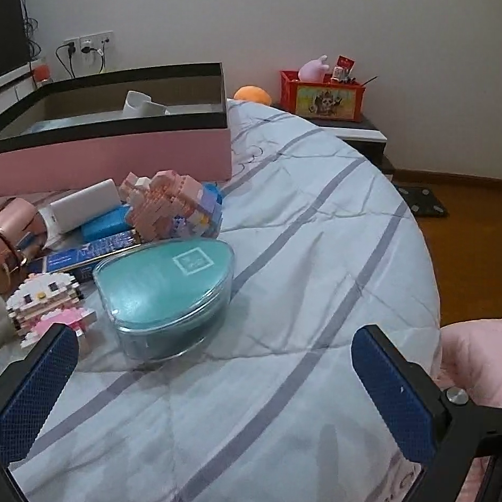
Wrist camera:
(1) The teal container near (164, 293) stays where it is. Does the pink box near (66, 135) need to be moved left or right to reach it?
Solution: Right.
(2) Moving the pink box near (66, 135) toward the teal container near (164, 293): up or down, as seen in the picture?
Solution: Down.
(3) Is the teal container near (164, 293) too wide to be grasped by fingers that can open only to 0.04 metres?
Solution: Yes.
